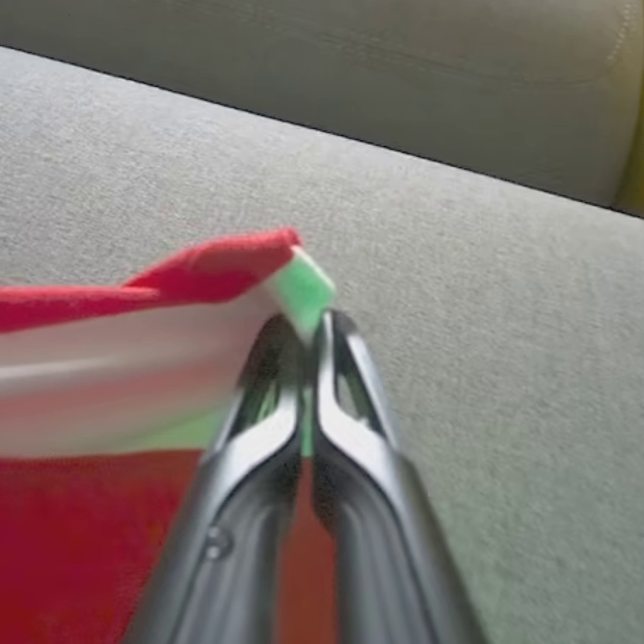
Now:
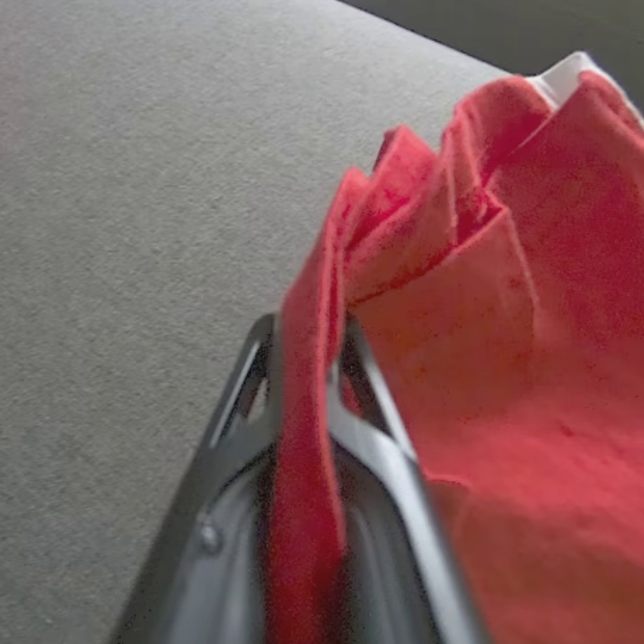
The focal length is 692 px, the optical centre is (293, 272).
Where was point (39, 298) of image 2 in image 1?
out of view
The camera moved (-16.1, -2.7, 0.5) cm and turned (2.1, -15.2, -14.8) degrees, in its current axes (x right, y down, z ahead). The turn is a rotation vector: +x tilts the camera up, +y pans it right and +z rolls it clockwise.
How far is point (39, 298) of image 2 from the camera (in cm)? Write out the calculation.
Same point in image 1: out of view, so can't triangulate
Estimated depth ≈ 22.0 cm
